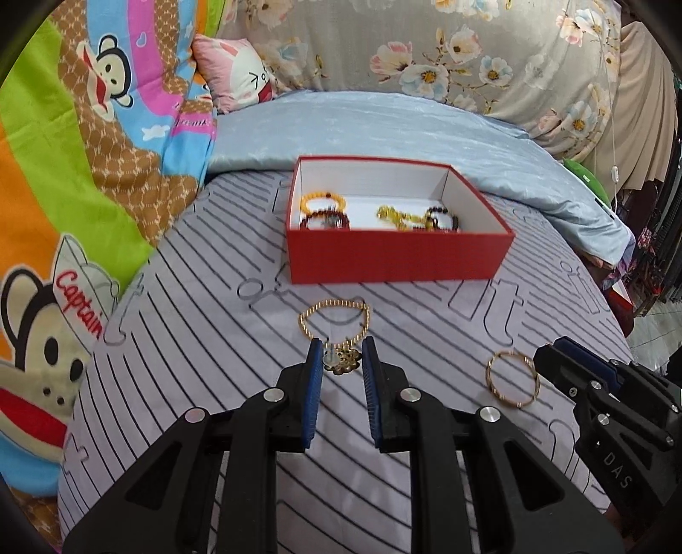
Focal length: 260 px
Question: how far away is the spot at column 460, row 157 from the camera in this shot
Measure in centimetres. Leave out the unit.
Answer: 47.8

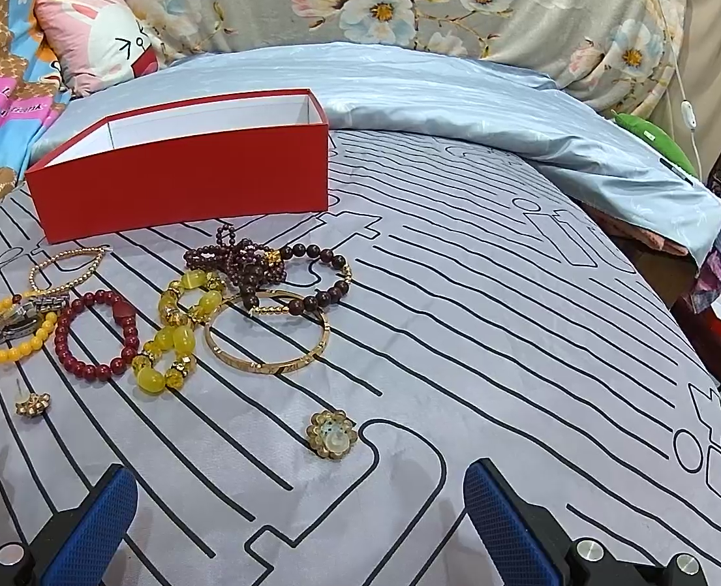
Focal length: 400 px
Question: how far away is the spot at column 641, row 447 from the camera in this shot
Measure in centimetres. Leave out the unit.
Answer: 14.8

